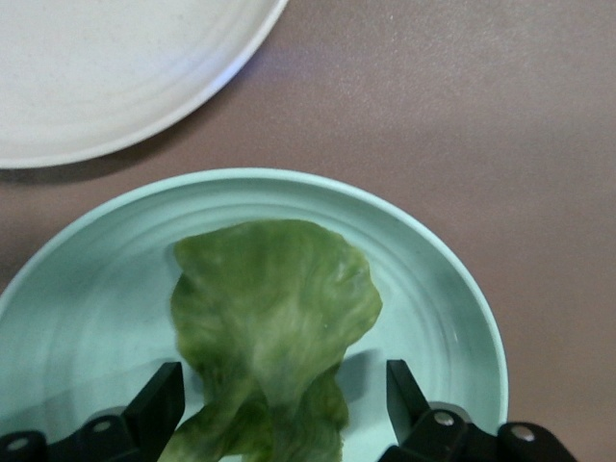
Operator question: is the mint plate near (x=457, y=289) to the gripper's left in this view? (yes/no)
No.
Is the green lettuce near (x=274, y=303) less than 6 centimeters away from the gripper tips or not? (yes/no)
Yes.
